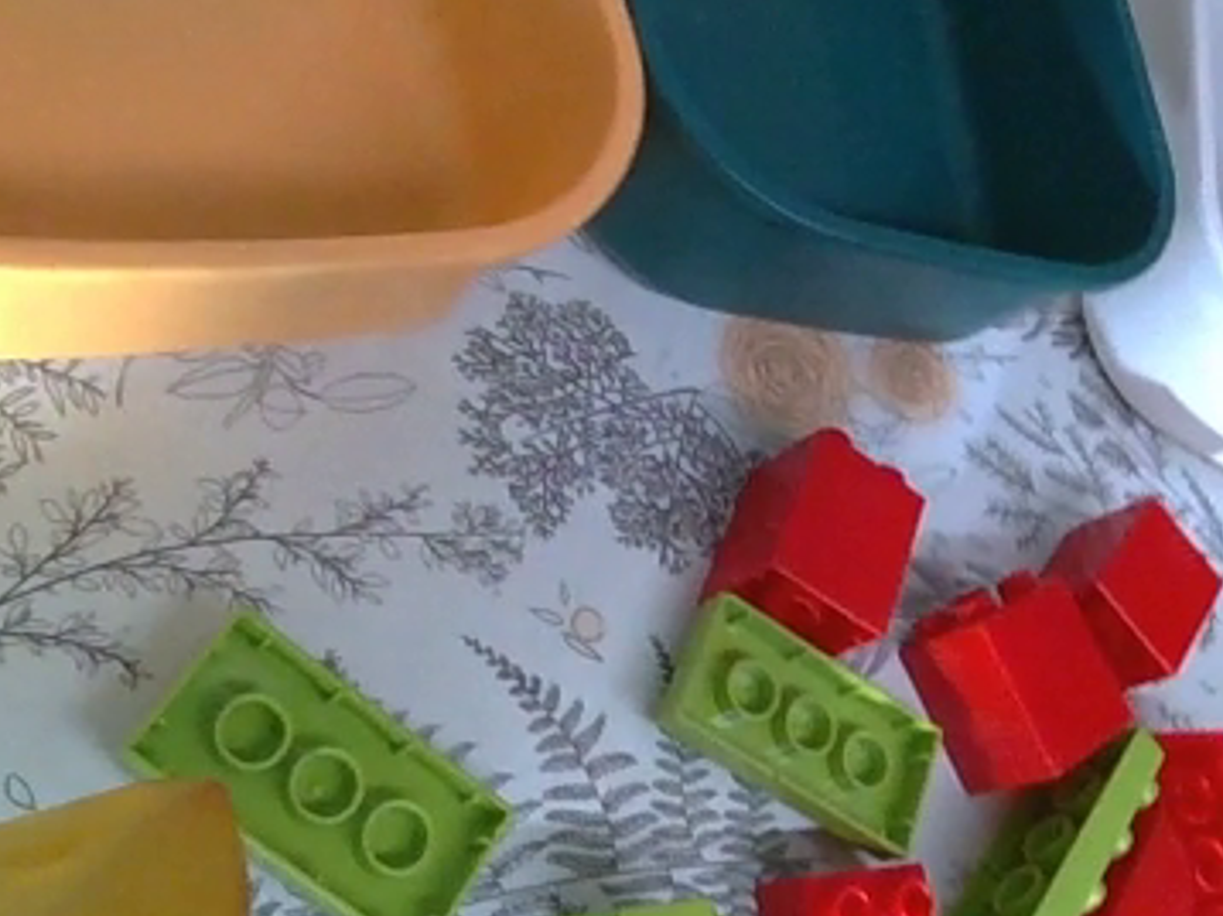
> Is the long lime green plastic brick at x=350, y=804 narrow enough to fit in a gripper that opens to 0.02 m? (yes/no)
no
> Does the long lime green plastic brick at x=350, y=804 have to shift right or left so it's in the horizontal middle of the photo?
right
